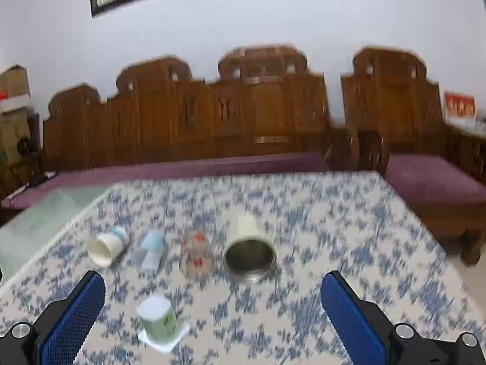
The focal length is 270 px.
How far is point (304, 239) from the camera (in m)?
0.545
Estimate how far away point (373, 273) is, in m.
0.409
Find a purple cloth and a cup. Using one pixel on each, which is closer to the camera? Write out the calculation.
Purple cloth: pixel (421, 178), depth ≈ 91.2 cm
Cup: pixel (104, 249), depth ≈ 52.9 cm
Depths: 52.9 < 91.2
Answer: cup
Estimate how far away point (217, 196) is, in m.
0.801
